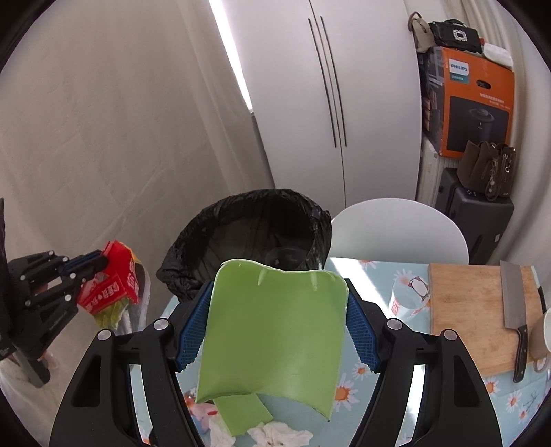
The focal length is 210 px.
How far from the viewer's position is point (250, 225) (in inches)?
17.63

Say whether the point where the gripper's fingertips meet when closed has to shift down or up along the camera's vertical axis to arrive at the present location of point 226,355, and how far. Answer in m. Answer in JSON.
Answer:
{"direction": "down", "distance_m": 0.030}

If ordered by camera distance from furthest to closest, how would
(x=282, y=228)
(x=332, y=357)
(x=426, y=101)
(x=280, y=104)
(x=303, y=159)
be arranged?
(x=303, y=159) > (x=280, y=104) > (x=426, y=101) > (x=282, y=228) > (x=332, y=357)

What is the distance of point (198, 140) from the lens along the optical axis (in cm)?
80.6

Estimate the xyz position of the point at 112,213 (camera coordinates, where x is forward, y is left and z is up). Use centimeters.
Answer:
(50.1, 49.1, 4.6)

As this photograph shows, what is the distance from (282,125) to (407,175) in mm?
839

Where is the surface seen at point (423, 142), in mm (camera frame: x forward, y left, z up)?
(934, -859, 504)

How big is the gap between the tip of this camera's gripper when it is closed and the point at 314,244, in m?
0.150

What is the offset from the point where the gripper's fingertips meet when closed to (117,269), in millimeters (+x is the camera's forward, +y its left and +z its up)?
(46, 167, -7)

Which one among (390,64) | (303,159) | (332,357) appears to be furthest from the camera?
(303,159)

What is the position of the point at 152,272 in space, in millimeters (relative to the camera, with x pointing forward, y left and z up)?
(649, 434, -153)

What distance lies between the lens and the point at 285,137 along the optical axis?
123.0 centimetres

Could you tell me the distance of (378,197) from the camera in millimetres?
1295

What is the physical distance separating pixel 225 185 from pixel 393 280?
859 mm

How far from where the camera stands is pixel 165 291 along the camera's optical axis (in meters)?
0.704

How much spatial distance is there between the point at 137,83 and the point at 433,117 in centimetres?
128.8

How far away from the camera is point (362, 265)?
0.431 metres

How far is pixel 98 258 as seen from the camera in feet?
0.534

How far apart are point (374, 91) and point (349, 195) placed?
724mm

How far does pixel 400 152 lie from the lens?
102.6 centimetres

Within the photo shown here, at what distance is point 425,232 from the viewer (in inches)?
16.33

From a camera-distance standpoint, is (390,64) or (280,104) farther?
(280,104)

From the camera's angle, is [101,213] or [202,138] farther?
[202,138]

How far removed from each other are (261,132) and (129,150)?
0.901m

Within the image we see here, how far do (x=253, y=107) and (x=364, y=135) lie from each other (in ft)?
2.235

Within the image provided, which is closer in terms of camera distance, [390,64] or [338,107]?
[390,64]

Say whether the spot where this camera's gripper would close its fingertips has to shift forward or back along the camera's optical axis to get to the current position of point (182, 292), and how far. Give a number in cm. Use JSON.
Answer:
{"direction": "forward", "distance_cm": 13.0}
